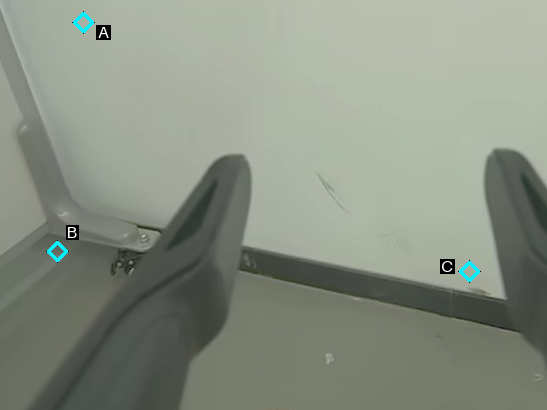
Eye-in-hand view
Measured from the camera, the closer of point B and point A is point A.
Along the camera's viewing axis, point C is 716 millimetres out.
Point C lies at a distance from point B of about 659 millimetres.
